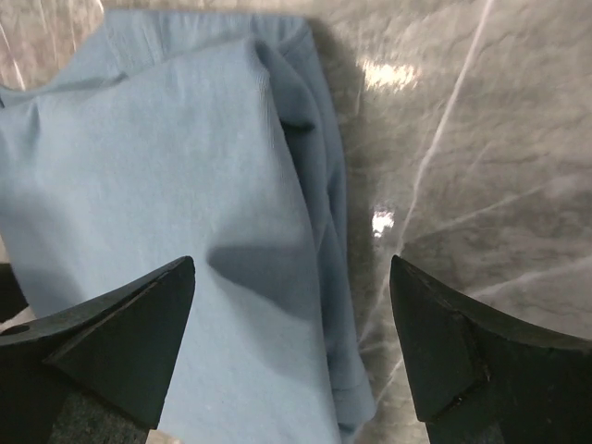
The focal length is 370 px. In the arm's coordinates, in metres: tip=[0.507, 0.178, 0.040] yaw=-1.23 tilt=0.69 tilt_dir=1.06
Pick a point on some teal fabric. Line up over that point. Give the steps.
Teal fabric: pixel (183, 136)
Spot straight below the gripper: (290, 265)
Error right in the image ≈ -0.043 m
Error up in the image ≈ 0.050 m
Image right, in the arm's axes = (cos(yaw), sin(yaw)) = (cos(-1.23), sin(-1.23)) = (0.334, -0.942)
Image up, in the arm's axes = (-sin(yaw), cos(yaw)) = (0.942, 0.334)
Move = error right · image right + error up · image up = -0.043 · (0.334, -0.942) + 0.050 · (0.942, 0.334) = (0.033, 0.057) m
Goal = tip + move = (0.507, 0.178) + (0.033, 0.057) = (0.540, 0.235) m
Distance to move = √(0.033² + 0.057²) = 0.066 m
Lined up to begin with (within 0.02 m)? 0.066 ≥ 0.02, so no
